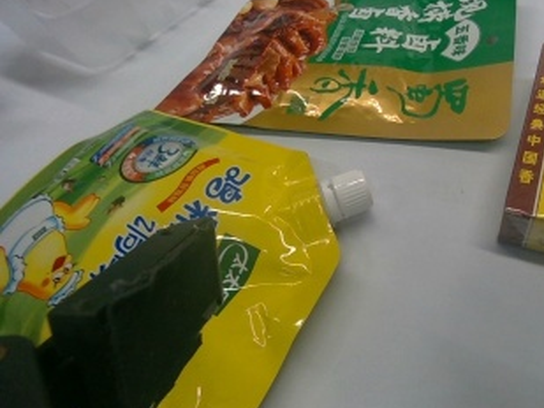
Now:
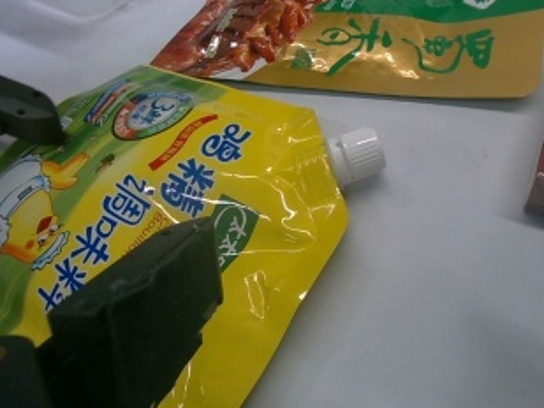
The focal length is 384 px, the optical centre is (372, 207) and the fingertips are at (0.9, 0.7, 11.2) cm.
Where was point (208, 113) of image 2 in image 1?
[210, 157]
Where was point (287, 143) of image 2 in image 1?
[284, 184]
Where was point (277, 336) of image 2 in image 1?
[277, 362]
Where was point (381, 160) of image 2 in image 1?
[368, 200]
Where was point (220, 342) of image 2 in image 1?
[227, 369]
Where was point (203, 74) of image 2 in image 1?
[205, 119]
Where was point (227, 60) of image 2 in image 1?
[228, 106]
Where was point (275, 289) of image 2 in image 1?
[275, 319]
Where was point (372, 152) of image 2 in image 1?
[360, 192]
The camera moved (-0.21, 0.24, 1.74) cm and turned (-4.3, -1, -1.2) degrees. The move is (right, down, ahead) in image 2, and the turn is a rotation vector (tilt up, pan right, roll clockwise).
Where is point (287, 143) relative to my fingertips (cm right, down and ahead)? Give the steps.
In image 1: (284, 184)
Lens distortion: small, but the point shifts too little to triangulate reliably
Estimated depth: about 16.6 cm
Right of the camera = (x - centre x) * depth / focal length = (287 - 372) * 16.6 / 384 = -3.7 cm
Down from the camera = (y - centre y) * depth / focal length = (143 - 207) * 16.6 / 384 = -2.8 cm
From the fingertips = (right, down, depth) - fingertips = (-3.7, -2.8, 16.6) - (0.9, 0.7, 11.2) = (-4.6, -3.5, 5.4) cm
If I closed now, would that point be between the fingertips? no
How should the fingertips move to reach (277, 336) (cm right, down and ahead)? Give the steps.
In image 1: (277, 362)
Lens distortion: small
With the camera's turn undone = (277, 362) rotated by (4.3, 1, 1.2) degrees = (284, 327)
Parallax in y = 327 - 336 = -9 px, too small to triangulate
Estimated depth: about 13.2 cm
Right of the camera = (x - centre x) * depth / focal length = (277 - 372) * 13.2 / 384 = -3.3 cm
Down from the camera = (y - centre y) * depth / focal length = (336 - 207) * 13.2 / 384 = 4.4 cm
From the fingertips = (right, down, depth) - fingertips = (-3.3, 4.4, 13.2) - (0.9, 0.7, 11.2) = (-4.2, 3.7, 2.0) cm
If I closed now, would that point be between the fingertips? no
